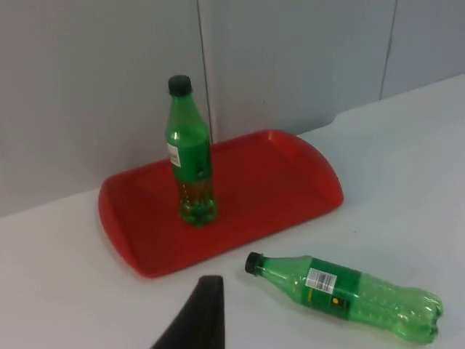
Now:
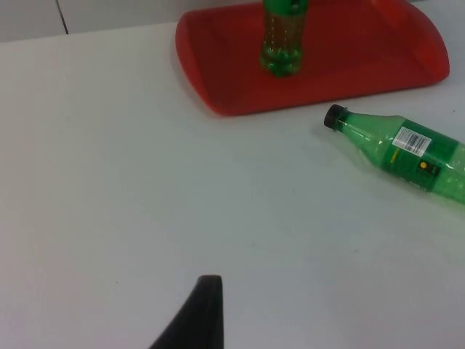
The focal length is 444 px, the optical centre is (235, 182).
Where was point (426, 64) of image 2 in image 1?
[324, 192]
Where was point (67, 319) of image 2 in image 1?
out of view
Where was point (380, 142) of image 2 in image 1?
[295, 282]
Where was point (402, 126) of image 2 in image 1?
[311, 267]
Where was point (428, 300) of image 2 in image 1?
out of view
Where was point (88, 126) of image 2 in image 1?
[21, 315]
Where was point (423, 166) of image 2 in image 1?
[336, 301]
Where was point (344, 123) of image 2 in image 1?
[263, 269]
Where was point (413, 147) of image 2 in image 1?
[323, 284]
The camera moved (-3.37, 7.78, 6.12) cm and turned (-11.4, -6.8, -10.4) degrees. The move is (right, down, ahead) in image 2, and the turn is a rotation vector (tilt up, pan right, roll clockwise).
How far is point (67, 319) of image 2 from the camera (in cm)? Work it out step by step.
Same point in image 1: out of view, so can't triangulate
Depth ~ 41.0 cm
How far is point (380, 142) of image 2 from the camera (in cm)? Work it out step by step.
Same point in image 1: (295, 282)
Lens distortion: small
Corrected for the turn = (295, 282) rotated by (11.4, 6.8, 10.4) degrees = (336, 207)
Shift in y = 207 - 142 = 65 px
Pixels from centre = 207 - 182 = 25 px
Depth = (focal length * move down - pixels from centre * move ahead) / shift = (444 * 7.78 - 25 * 6.12) / 65 = (3454.32 - 153) / 65 = 3301.32 / 65 = 50.8 cm
